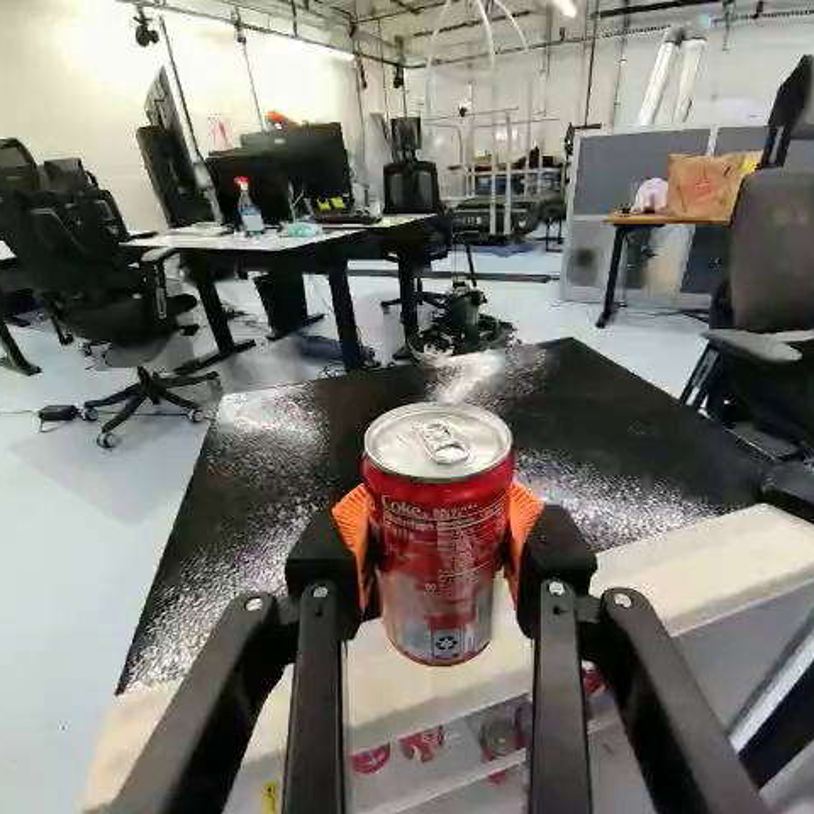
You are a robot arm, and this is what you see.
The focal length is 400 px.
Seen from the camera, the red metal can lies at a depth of 157 millimeters.
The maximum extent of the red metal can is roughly 112 millimeters.
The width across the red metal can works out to 49 millimeters.
